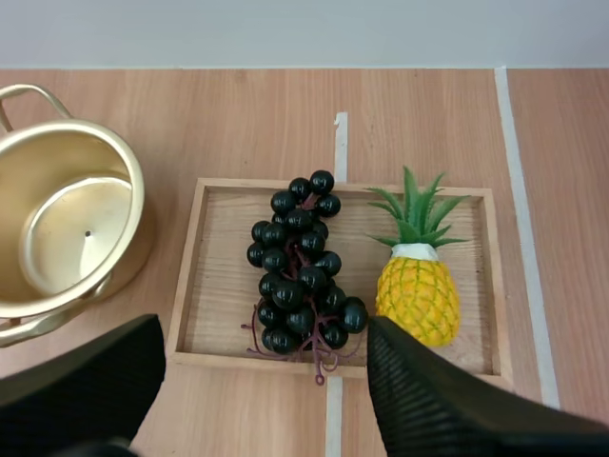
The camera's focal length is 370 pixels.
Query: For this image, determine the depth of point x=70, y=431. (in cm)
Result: 7.3 cm
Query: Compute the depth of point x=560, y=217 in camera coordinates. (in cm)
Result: 32.7 cm
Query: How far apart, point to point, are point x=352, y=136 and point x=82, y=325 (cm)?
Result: 30.5 cm
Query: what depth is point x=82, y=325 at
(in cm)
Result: 32.4 cm
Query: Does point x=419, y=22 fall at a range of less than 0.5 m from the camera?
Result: yes
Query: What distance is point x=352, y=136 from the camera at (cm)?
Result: 36.9 cm
